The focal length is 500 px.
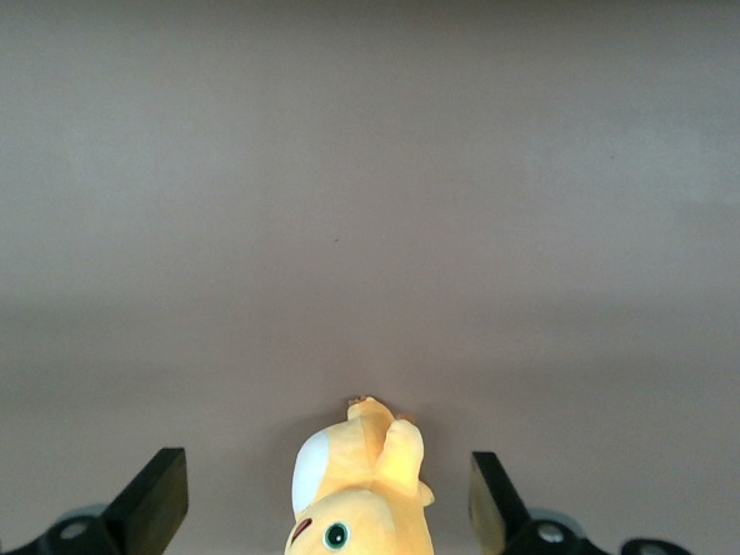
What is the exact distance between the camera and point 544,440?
1.813ft

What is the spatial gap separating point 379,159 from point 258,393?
0.287 metres

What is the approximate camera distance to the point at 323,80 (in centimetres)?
51.1

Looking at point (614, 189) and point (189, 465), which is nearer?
point (614, 189)

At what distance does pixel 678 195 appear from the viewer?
0.523 metres

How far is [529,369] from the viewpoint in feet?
1.780

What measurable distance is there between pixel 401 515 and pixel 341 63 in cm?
44.3

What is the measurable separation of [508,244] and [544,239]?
0.038 m

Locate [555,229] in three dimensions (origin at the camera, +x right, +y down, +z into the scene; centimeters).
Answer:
(19.6, -5.1, 52.5)

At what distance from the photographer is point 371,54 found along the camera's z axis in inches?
20.00

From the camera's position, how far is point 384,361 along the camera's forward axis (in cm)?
54.2

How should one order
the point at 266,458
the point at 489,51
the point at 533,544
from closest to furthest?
the point at 533,544 < the point at 489,51 < the point at 266,458

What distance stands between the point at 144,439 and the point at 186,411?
6.3cm

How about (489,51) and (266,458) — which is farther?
(266,458)

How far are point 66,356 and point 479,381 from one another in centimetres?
45.7

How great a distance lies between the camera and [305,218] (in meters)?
0.527

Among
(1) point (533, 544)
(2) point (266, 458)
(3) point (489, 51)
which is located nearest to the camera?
(1) point (533, 544)

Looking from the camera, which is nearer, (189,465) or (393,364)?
(393,364)

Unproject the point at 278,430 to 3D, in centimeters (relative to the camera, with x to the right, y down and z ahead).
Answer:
(-10.3, 17.1, 55.4)

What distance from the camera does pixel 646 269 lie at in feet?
1.742

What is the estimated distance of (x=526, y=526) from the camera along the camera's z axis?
0.341ft

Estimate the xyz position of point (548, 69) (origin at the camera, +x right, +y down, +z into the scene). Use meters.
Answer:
(0.181, -0.212, 0.509)

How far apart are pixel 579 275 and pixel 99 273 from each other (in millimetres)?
517
